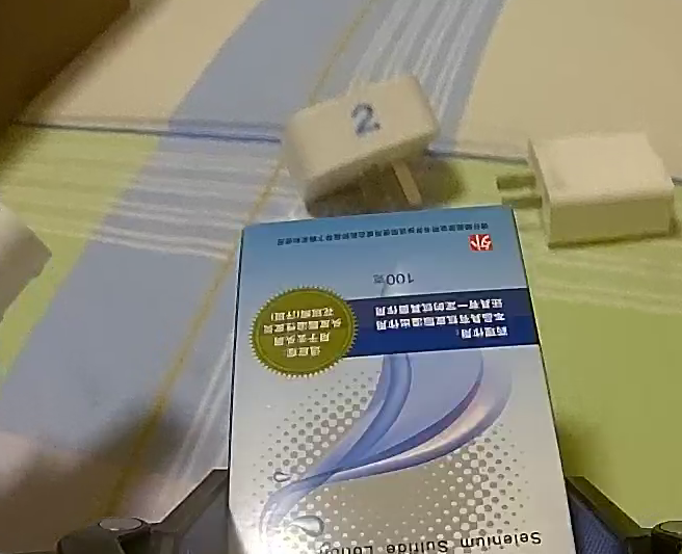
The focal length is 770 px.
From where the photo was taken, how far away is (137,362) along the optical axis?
28.5 centimetres

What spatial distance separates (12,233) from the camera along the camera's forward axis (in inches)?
7.56

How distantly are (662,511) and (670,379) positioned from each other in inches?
2.02

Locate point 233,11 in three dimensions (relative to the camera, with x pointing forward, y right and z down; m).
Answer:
(0.456, -0.068, -0.162)

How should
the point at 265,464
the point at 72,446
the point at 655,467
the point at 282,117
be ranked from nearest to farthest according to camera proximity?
the point at 265,464 → the point at 655,467 → the point at 72,446 → the point at 282,117

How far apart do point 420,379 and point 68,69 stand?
382 mm

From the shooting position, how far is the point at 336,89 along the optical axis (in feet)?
1.266

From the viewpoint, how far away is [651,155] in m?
0.292

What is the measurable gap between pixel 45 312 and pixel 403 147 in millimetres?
162

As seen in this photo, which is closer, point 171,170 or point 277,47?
point 171,170

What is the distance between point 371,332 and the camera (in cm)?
14.3

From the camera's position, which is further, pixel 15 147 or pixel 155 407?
pixel 15 147

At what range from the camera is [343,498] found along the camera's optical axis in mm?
124

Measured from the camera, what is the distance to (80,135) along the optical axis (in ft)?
1.288

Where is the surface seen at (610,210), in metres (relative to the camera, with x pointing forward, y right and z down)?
(0.284, 0.103, -0.026)

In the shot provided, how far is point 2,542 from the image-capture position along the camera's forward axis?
9.40 inches

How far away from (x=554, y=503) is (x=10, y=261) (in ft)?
0.487

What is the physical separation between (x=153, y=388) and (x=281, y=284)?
141 mm

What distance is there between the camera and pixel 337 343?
143 mm

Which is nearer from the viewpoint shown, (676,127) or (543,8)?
(676,127)

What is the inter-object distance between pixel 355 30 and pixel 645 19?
0.166m

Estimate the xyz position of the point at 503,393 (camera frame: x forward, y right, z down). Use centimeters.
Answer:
(13.2, 2.8, 2.0)

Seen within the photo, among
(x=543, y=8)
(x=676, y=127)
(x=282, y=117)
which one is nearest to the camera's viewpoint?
(x=676, y=127)
